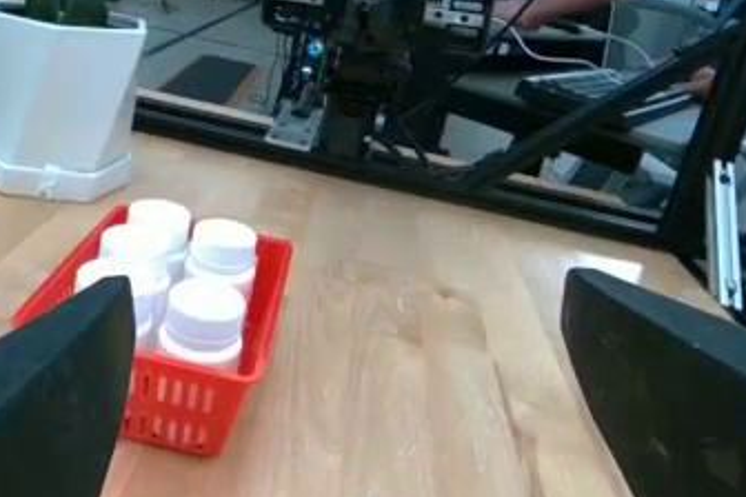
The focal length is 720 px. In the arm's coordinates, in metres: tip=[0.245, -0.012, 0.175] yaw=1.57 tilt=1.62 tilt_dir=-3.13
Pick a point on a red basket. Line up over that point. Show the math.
Red basket: pixel (187, 398)
Where the gripper would land: below the picture
Gap right in the picture ≈ -0.021 m
Gap up in the picture ≈ 0.176 m
Picture right, in the arm's axes = (cos(yaw), sin(yaw)) = (cos(1.57), sin(1.57)) = (0.001, 1.000)
Picture up, in the arm's axes = (-sin(yaw), cos(yaw)) = (-1.000, 0.001)
Move = gap right × picture right + gap up × picture up = -0.021 × (0.001, 1.000) + 0.176 × (-1.000, 0.001) = (-0.176, -0.021) m
Target = tip + move = (0.245, -0.012) + (-0.176, -0.021) = (0.069, -0.033) m
Length of the move = √((-0.176)² + (-0.021)²) = 0.177 m
Lined up to begin with (within 0.02 m)? 0.177 ≥ 0.02, so no
